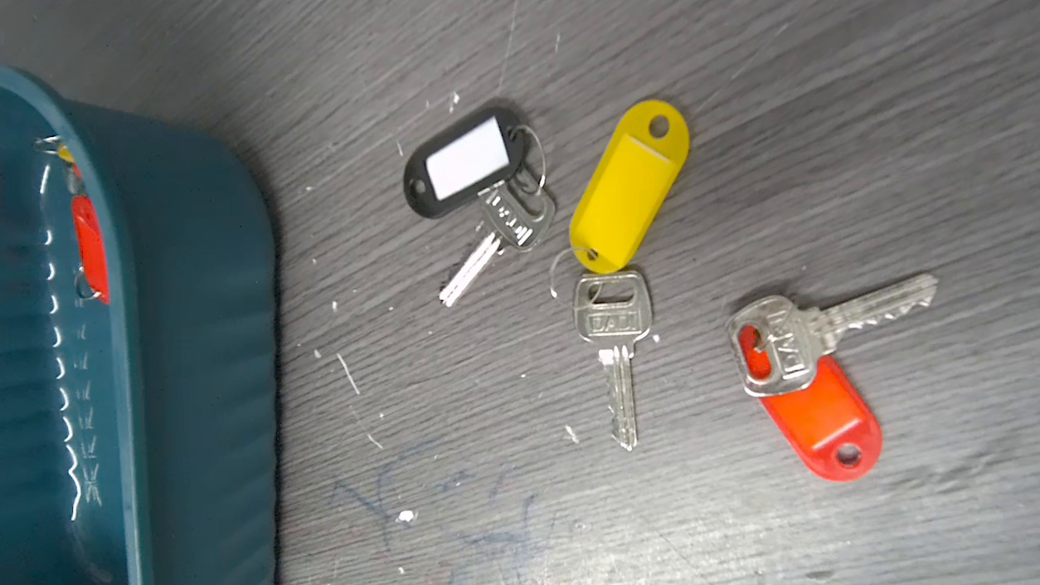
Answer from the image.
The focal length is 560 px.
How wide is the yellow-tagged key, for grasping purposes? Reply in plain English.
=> Something like 2.2 cm.
